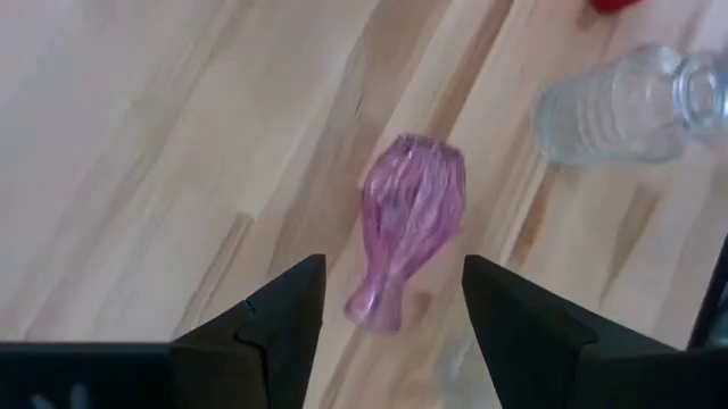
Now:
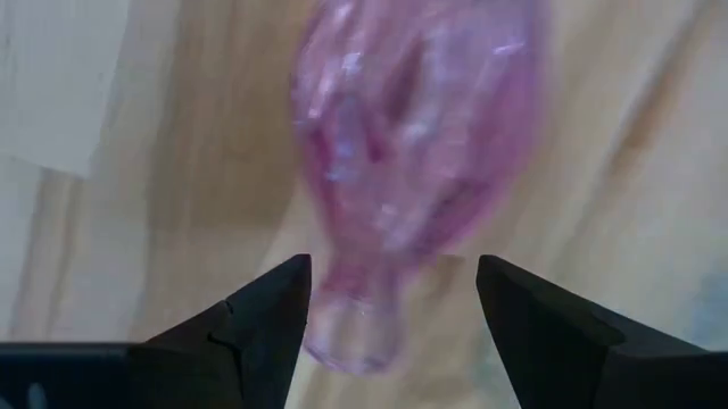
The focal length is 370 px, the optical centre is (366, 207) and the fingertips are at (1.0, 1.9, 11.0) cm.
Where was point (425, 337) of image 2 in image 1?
[409, 346]
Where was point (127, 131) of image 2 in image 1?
[280, 201]
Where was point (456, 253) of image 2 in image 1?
[429, 292]
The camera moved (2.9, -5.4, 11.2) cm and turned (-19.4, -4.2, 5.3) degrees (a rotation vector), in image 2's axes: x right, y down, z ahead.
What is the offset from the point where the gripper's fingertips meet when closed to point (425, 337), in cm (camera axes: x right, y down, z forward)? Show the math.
In image 1: (409, 346)
Lens distortion: small
With the camera's turn undone = (409, 346) rotated by (19.4, 4.2, -5.3) degrees = (440, 210)
Disparity in y = 210 - 337 = -127 px
Pixels from centre = 210 - 207 = 3 px
Depth = (focal length * move down - pixels from centre * move ahead) / disparity = (370 * (-5.4) - 3 * 11.2) / (-127) = (-1998 - 33.6) / (-127) = -2031.6 / (-127) = 16.0 cm
Right of the camera = (x - centre x) * depth / focal length = (425 - 366) * 16.0 / 370 = 2.6 cm
Down from the camera = (y - centre y) * depth / focal length = (337 - 207) * 16.0 / 370 = 5.6 cm
Offset = (right, down, depth) - fingertips = (2.6, 5.6, 16.0) - (1.0, 1.9, 11.0) = (1.6, 3.7, 5.0) cm
Would closing now pinch that exact spot? no
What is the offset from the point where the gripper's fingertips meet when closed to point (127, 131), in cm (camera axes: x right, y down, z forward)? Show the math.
In image 1: (280, 201)
Lens distortion: small
With the camera's turn undone = (280, 201) rotated by (19.4, 4.2, -5.3) degrees = (298, 79)
Disparity in x = 298 - 127 = 171 px
Pixels from centre = 298 - 366 = -68 px
Depth = (focal length * move right - pixels from centre * move ahead) / disparity = (370 * 2.9 - (-68) * 11.2) / 171 = (1073 - (-761.6)) / 171 = 1834.6 / 171 = 10.7 cm
Right of the camera = (x - centre x) * depth / focal length = (127 - 366) * 10.7 / 370 = -6.9 cm
Down from the camera = (y - centre y) * depth / focal length = (131 - 207) * 10.7 / 370 = -2.2 cm
Offset = (right, down, depth) - fingertips = (-6.9, -2.2, 10.7) - (1.0, 1.9, 11.0) = (-7.9, -4.1, -0.3) cm
Would closing now pinch that exact spot? no
